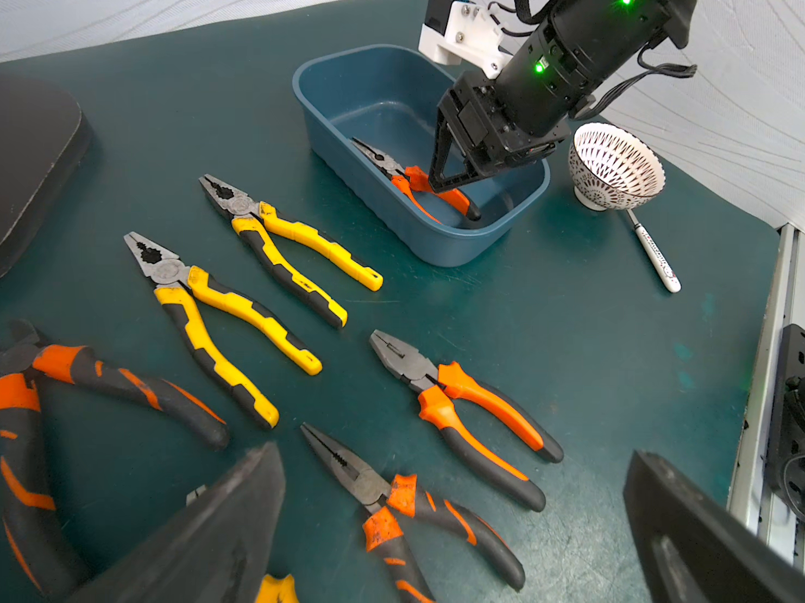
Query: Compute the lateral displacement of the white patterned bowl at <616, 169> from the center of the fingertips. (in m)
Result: I need to move sideways to line up with the white patterned bowl at <616, 169>, and the move is 0.20 meters right.
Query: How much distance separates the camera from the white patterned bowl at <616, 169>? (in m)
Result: The distance between the lens and the white patterned bowl at <616, 169> is 0.46 meters.
